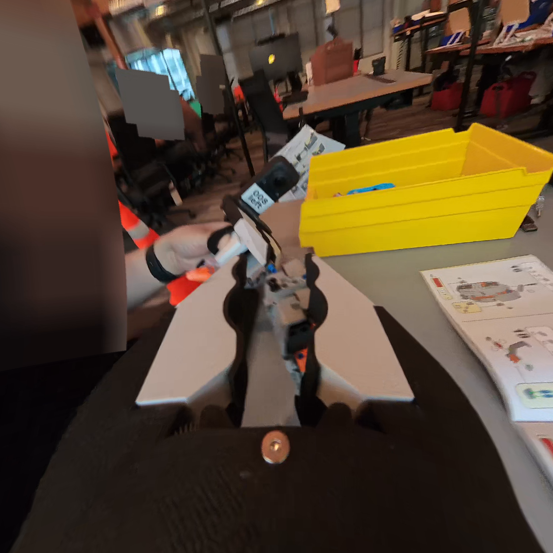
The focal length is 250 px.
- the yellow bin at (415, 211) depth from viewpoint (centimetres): 31.6
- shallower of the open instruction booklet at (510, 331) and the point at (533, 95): open instruction booklet at (510, 331)
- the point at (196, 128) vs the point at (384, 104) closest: point at (384, 104)
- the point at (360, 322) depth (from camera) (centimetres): 8.6
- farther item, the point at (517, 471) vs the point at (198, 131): point at (198, 131)
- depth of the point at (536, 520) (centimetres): 14.4
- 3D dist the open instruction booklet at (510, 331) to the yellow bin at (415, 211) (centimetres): 16.8
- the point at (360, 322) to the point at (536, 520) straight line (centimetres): 18.9
